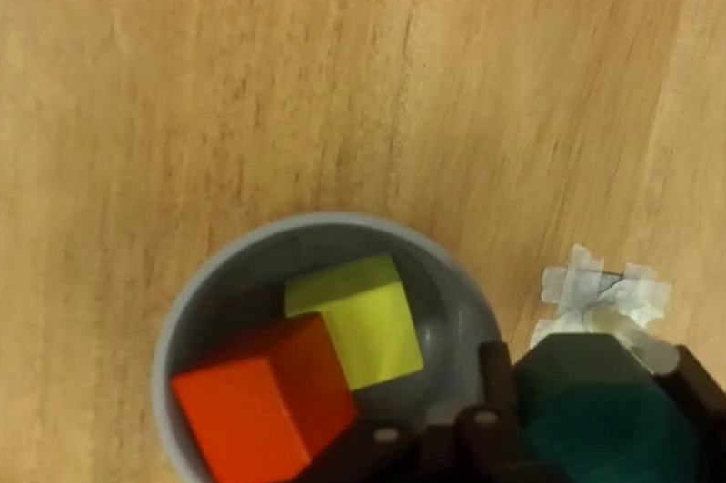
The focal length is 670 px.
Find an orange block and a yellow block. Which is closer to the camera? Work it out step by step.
Orange block: at (244, 424), depth ≈ 15.0 cm
Yellow block: at (375, 334), depth ≈ 18.7 cm
Compare the depths: 15.0 < 18.7
Closer: orange block
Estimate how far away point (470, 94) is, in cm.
21.3
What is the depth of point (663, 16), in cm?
21.9
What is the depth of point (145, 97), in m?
0.196
